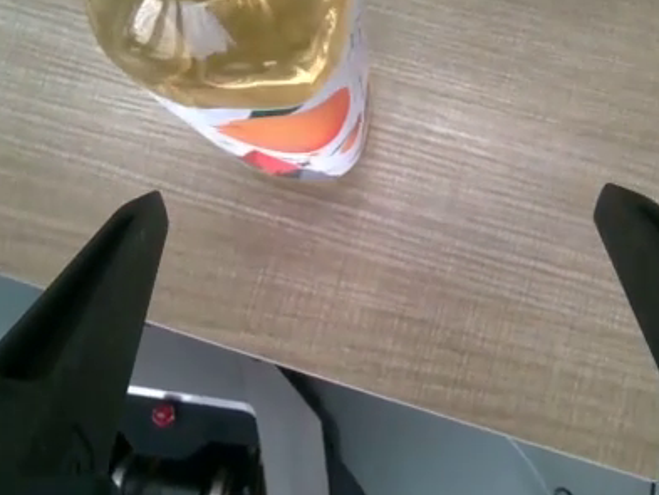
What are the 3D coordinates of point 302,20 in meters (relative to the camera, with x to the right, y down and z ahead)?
(-0.006, -0.047, 0.113)

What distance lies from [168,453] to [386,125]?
0.707m

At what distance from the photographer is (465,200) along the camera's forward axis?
0.820ft

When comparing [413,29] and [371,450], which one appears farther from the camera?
[371,450]

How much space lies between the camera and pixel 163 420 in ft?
2.594

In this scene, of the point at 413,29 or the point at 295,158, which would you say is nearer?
the point at 295,158

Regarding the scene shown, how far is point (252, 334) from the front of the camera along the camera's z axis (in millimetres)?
253

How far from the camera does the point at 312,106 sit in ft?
0.448

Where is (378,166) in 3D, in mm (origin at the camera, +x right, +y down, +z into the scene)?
(23, -38, 256)

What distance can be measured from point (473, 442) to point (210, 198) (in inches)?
32.57

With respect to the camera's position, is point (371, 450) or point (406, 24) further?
point (371, 450)

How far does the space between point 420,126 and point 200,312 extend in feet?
0.440

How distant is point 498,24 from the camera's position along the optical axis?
259mm

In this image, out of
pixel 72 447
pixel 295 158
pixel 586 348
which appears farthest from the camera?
pixel 586 348

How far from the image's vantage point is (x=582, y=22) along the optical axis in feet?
0.838

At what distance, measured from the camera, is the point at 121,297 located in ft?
0.325

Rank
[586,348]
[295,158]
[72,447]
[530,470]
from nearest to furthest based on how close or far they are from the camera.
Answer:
[72,447], [295,158], [586,348], [530,470]

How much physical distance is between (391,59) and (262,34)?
0.163 m

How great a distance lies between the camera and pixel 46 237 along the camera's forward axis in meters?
0.270

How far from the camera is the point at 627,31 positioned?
253 mm

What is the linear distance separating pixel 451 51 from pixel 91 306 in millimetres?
223

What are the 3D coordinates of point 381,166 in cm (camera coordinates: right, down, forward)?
(2.4, -3.8, 25.6)

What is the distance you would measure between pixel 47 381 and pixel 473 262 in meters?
0.200
